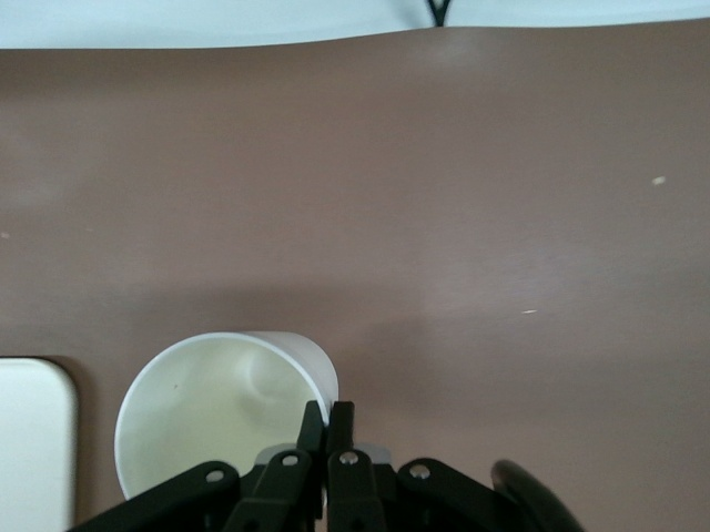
What is the depth value of the point at (x=290, y=325)?
Answer: 29.9 cm
Tell me whether the cup wall at (x=212, y=409) is closer to the camera than the point at (x=630, y=296). (Y/N)
Answer: Y
depth from camera for the point at (x=115, y=509)
Answer: 9.7 cm
Distance of the point at (x=94, y=143) from the lens?
Answer: 31.8 cm
Say the depth of the point at (x=282, y=40).
Answer: 31.7 cm
The point at (x=30, y=347) is less than 20 cm from camera, true? (Y/N)
Answer: N
